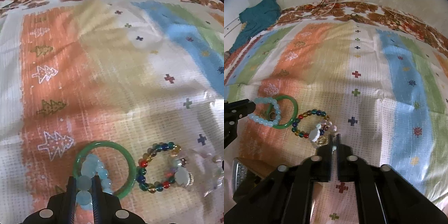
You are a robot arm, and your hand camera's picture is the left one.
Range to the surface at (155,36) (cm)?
Estimated at 33.2 cm.
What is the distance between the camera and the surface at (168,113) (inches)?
8.9 in from the camera.
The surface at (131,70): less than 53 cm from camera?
Yes.
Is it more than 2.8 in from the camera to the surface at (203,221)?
Yes.
